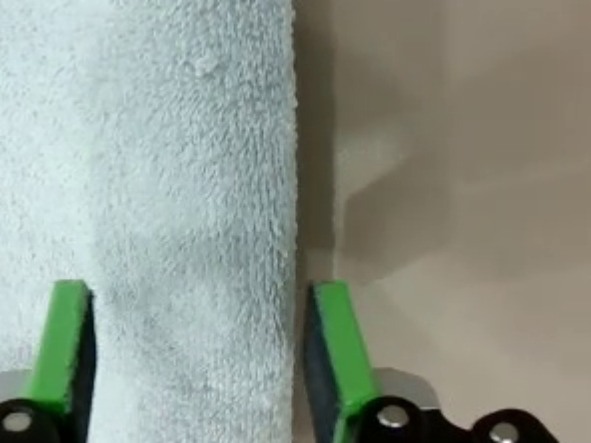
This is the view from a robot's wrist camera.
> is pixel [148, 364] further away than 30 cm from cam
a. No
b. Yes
a
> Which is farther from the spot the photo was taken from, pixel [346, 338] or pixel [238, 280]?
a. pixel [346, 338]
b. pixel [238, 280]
b
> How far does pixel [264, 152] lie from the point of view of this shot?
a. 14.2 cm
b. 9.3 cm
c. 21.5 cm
a
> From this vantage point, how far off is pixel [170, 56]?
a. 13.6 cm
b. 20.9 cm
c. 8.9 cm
a
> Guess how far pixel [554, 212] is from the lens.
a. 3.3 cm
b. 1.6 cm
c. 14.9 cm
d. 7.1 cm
c
